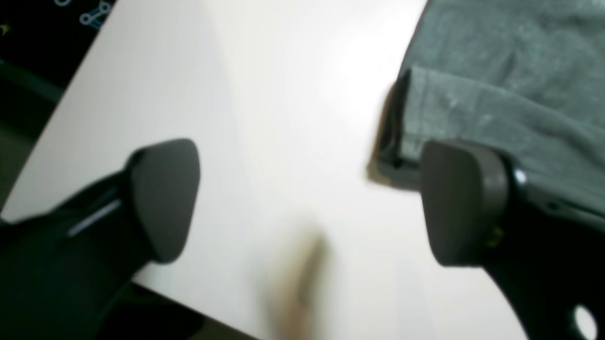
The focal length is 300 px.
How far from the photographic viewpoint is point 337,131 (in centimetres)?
18.1

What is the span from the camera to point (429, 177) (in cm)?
8.7

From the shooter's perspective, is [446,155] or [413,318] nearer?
[446,155]

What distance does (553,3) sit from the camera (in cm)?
18.0

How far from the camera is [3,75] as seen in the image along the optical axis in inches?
22.77

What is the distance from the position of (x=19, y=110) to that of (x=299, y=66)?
1.131 meters

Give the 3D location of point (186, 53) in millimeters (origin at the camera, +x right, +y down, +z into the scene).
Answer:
(-72, -73, 189)

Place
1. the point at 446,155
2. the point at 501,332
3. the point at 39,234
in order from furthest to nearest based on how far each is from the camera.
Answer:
the point at 501,332, the point at 446,155, the point at 39,234

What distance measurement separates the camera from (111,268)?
6.8cm

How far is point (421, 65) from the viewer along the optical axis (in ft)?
0.591

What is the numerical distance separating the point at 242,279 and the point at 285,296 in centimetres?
2.6

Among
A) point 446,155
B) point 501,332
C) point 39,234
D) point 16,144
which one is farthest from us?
point 16,144

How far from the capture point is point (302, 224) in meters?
0.174

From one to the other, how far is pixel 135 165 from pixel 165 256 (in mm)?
26

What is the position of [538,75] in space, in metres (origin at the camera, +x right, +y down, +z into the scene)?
(0.144, -0.057, 0.176)

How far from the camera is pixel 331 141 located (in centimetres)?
18.1

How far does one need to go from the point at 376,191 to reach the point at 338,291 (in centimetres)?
6.2

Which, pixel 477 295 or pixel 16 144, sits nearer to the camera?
pixel 477 295

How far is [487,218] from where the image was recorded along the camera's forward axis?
0.063 meters

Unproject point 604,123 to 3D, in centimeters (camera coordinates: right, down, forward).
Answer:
(18.5, -2.9, 17.4)

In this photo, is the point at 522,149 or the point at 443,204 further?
the point at 522,149

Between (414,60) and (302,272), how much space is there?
0.144 metres

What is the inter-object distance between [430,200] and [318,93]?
0.383 feet
